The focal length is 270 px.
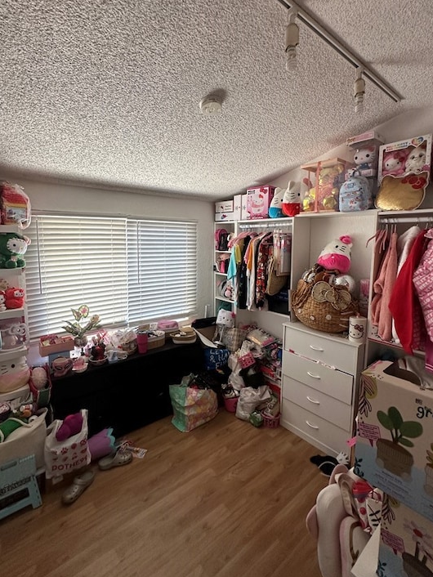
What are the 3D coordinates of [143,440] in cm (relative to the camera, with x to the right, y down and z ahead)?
(-58, 120, 228)

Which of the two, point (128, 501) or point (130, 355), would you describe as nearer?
point (128, 501)

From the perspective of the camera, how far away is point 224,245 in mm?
3023

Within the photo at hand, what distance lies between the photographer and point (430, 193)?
1.67 meters

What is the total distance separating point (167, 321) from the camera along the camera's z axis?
9.20 feet

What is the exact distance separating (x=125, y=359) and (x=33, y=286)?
943 millimetres

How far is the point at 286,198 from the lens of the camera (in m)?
2.20

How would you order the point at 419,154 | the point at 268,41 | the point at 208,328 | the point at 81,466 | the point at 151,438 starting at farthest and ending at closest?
the point at 208,328
the point at 151,438
the point at 81,466
the point at 419,154
the point at 268,41

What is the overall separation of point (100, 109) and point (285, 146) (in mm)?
1296

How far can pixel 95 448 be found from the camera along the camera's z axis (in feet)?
6.73

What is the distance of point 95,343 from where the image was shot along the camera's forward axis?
93.5 inches

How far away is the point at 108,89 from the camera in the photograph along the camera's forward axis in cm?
120

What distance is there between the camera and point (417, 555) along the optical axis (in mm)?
654

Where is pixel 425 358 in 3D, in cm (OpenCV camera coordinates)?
(126, 41, 164)

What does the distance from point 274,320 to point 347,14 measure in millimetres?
2360

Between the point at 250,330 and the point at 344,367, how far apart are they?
1.12m

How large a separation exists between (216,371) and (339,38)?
2.57 metres

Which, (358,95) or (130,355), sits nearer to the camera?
(358,95)

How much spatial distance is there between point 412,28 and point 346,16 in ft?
0.90

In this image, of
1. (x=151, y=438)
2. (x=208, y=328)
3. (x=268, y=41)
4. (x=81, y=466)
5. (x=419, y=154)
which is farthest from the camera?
(x=208, y=328)

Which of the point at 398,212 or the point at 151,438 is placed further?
the point at 151,438

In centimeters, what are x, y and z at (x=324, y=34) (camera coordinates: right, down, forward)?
(43, -102, 99)

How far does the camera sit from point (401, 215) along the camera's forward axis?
1.69 m
